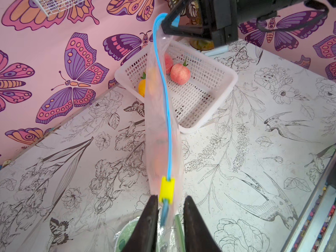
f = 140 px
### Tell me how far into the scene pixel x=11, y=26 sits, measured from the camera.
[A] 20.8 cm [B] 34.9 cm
B

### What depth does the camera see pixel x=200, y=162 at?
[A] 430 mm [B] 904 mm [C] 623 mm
A

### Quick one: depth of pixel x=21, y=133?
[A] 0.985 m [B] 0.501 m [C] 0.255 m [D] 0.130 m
B

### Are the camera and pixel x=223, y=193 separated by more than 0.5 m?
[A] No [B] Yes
A

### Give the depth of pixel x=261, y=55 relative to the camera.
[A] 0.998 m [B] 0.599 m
B

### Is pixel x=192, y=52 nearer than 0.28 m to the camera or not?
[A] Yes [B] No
B

